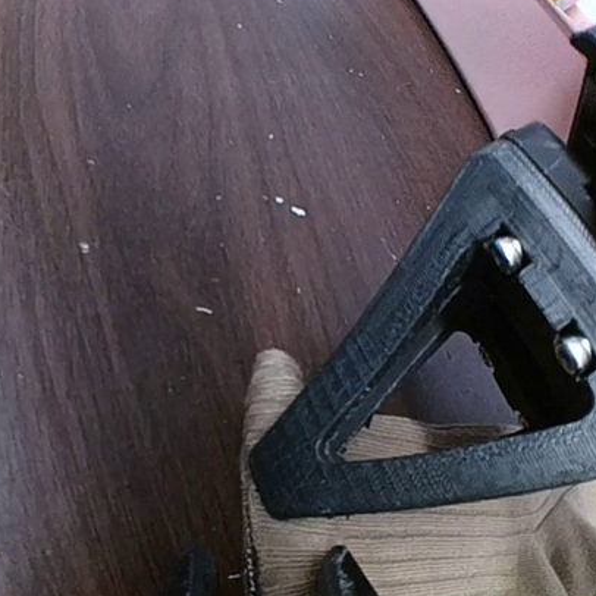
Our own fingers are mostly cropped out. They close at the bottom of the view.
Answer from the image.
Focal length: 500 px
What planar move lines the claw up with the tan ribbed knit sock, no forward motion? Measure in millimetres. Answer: 67 mm to the right, 38 mm down.
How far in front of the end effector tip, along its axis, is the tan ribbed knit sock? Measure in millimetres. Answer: Roughly 17 mm.
